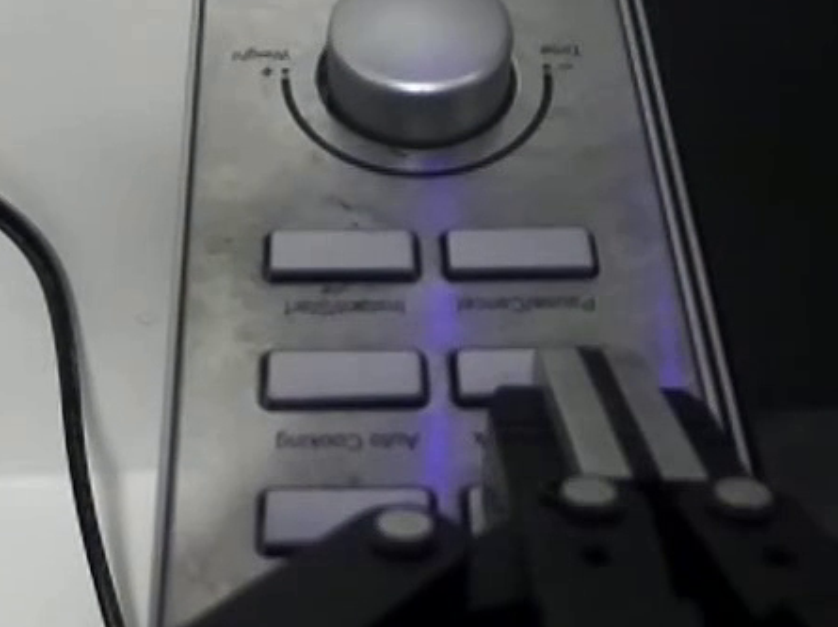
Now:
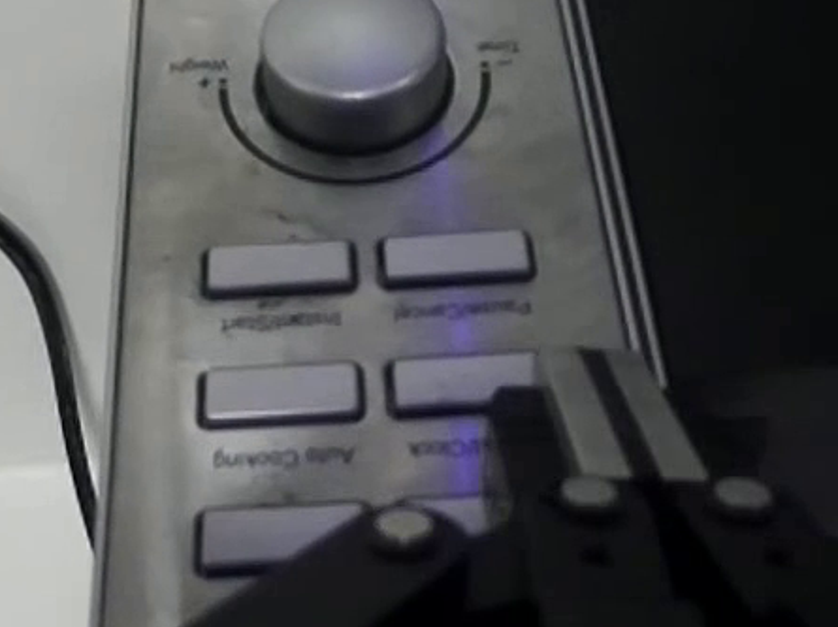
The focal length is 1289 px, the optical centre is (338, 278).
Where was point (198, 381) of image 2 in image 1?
[261, 361]
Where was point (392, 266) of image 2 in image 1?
[455, 258]
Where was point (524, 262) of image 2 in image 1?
[587, 260]
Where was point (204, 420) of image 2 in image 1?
[266, 400]
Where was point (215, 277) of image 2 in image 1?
[278, 260]
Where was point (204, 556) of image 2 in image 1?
[265, 533]
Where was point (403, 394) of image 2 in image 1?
[466, 383]
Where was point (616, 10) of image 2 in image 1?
[676, 21]
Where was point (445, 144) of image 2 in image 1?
[507, 142]
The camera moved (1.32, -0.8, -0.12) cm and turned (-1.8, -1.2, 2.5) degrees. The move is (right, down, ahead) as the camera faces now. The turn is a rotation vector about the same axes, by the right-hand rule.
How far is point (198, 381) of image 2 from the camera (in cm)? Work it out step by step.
Match in image 1: (261, 361)
Lens distortion: small
Without the rotation = (261, 361) rotated by (1.8, 1.2, -2.5) degrees = (291, 323)
Parallax in x = 291 - 198 = 93 px
Pixels from centre = 291 - 338 = -47 px
Depth = (focal length × move right - pixels from centre × move ahead) / parallax = (1289 × 1.32 - (-47) × (-0.12)) / 93 = (1701.48 - 5.64) / 93 = 1695.84 / 93 = 18.2 cm
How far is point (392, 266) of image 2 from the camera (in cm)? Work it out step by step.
Match in image 1: (455, 258)
Lens distortion: small
Without the rotation = (455, 258) rotated by (1.8, 1.2, -2.5) degrees = (481, 212)
Parallax in x = 481 - 392 = 89 px
Pixels from centre = 481 - 338 = 143 px
Depth = (focal length × move right - pixels from centre × move ahead) / parallax = (1289 × 1.32 - 143 × (-0.12)) / 89 = (1701.48 - (-17.16)) / 89 = 1718.64 / 89 = 19.3 cm
